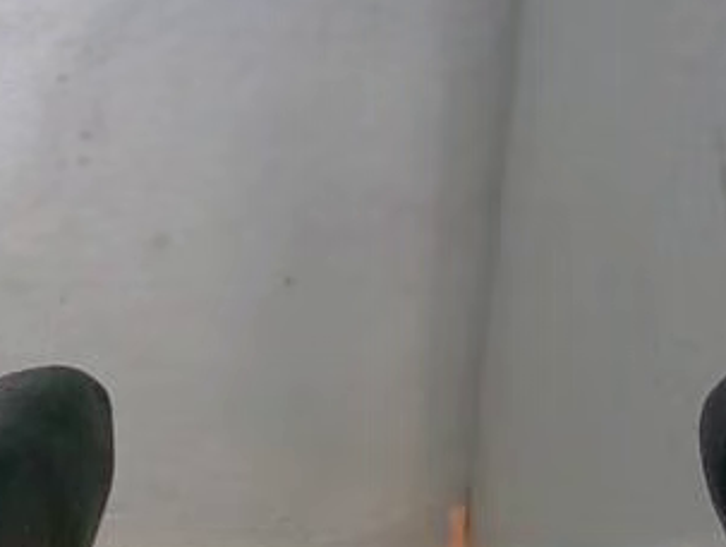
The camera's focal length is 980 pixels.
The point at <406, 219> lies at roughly 683 mm from the camera.
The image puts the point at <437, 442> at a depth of 805 mm.
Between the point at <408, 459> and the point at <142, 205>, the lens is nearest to the point at <142, 205>.
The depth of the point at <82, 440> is 93 mm.
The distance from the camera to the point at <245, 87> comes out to 632 mm.
